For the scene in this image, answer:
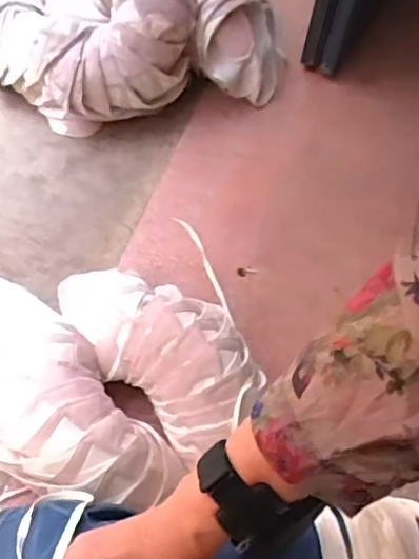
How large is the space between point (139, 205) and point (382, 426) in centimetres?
100.6

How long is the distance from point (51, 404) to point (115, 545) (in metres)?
0.46

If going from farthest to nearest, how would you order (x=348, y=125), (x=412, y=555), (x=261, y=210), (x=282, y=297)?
1. (x=348, y=125)
2. (x=261, y=210)
3. (x=282, y=297)
4. (x=412, y=555)

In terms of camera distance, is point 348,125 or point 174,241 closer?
point 174,241

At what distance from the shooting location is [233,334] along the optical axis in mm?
908

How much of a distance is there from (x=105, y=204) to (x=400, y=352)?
104.0cm

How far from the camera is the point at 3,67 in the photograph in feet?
4.58

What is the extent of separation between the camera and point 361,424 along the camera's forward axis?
0.31 metres

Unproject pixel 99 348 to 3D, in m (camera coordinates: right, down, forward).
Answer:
(-0.167, 0.106, 0.899)

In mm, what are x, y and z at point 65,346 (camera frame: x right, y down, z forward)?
(-210, 99, 862)

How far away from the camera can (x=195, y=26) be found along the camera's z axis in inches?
53.85

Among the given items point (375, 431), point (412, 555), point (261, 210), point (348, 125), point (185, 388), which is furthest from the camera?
point (348, 125)

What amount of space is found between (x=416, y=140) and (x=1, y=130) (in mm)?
925

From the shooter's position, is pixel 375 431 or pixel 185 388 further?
pixel 185 388

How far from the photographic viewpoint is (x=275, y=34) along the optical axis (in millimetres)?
1557

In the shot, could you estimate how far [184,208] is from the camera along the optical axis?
1.23 metres

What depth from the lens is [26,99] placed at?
144.0 centimetres

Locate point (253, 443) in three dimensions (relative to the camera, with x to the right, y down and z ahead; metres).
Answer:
(0.025, 0.094, 0.344)

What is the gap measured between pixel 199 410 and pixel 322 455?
0.51m

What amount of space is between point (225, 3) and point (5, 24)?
1.602 ft

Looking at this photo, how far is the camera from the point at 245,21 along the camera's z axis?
1394mm

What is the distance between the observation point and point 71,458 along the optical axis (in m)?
0.75

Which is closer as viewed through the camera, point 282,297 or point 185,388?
point 185,388
